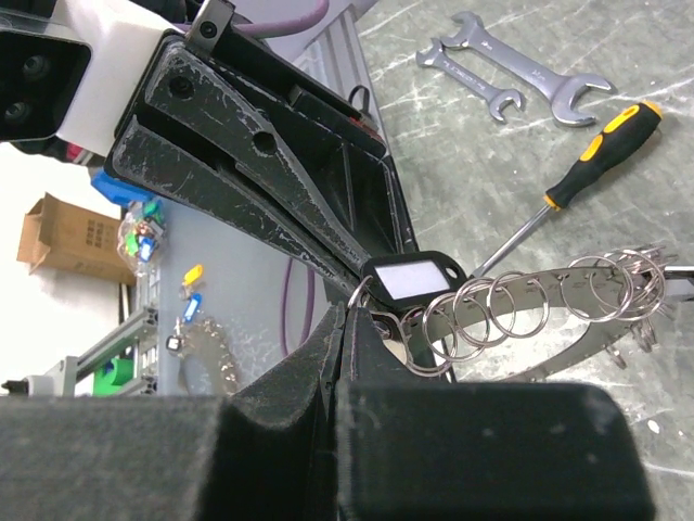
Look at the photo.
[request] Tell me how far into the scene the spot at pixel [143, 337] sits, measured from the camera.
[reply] 82.3 cm
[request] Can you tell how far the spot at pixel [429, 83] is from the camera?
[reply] 52.9 cm
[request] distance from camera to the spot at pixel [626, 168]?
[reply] 36.0 cm
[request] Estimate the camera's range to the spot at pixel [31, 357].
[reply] 230.4 cm
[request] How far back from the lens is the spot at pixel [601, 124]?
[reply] 38.2 cm
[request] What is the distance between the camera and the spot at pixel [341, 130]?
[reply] 20.3 cm
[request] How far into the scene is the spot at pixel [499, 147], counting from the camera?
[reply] 44.5 cm
